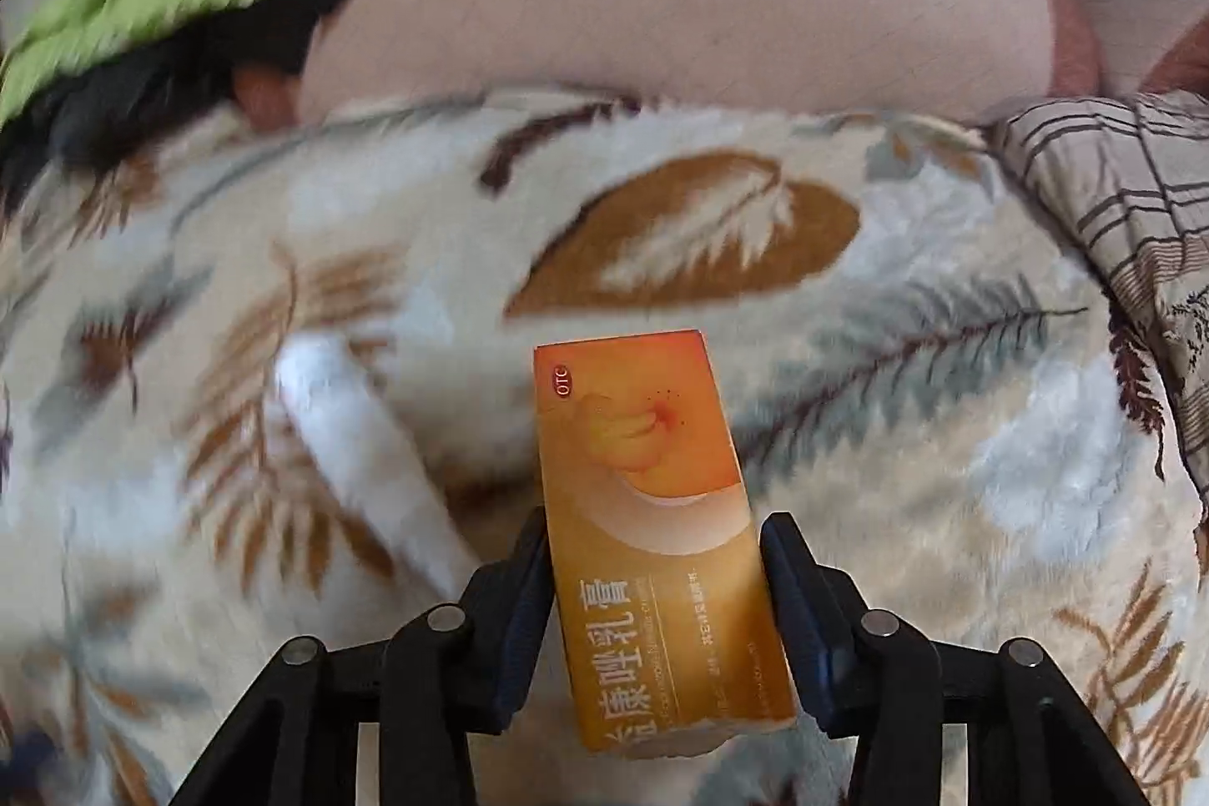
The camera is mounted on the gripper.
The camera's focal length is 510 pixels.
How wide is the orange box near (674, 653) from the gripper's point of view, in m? 0.04 meters or so.
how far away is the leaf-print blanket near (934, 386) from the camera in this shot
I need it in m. Looks like 0.17 meters.
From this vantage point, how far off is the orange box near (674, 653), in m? Roughly 0.09 meters.
